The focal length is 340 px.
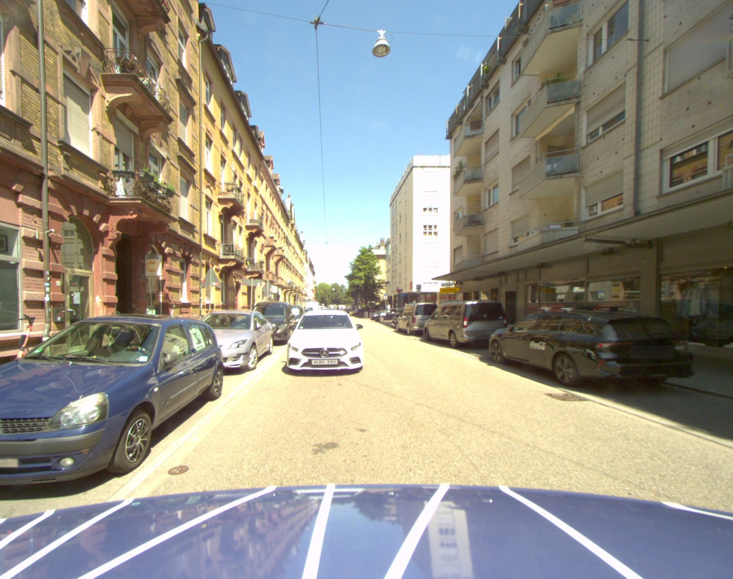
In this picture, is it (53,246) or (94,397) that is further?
(53,246)

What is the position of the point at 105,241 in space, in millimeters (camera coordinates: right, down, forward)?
(-7472, -1373, 8955)

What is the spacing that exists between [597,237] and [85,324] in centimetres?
1474

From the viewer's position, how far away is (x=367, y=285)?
61.7 metres

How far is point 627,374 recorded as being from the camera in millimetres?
6002

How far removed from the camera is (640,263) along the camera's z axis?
461 inches

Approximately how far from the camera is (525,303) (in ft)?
58.7

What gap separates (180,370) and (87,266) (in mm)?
7303

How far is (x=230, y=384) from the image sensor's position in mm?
6898

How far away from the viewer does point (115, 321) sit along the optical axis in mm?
10281

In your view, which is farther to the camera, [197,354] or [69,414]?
[197,354]

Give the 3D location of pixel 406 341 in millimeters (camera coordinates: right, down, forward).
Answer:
(1912, 2692, 17359)

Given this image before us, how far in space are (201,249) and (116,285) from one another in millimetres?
6562

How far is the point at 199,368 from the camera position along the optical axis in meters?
4.60

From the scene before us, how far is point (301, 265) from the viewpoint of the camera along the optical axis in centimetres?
7355

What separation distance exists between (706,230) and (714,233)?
1.27 feet

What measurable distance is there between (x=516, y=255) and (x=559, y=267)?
2.72m

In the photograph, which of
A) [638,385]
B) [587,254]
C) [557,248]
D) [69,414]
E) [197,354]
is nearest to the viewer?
[69,414]

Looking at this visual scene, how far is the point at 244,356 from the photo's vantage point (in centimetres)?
724

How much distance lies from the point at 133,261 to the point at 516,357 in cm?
1188

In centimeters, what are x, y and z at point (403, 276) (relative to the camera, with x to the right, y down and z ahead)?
(460, -164, 4618)

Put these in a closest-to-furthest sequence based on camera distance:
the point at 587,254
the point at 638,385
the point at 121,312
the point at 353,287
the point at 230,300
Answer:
the point at 638,385 < the point at 121,312 < the point at 587,254 < the point at 230,300 < the point at 353,287

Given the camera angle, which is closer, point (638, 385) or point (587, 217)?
point (638, 385)
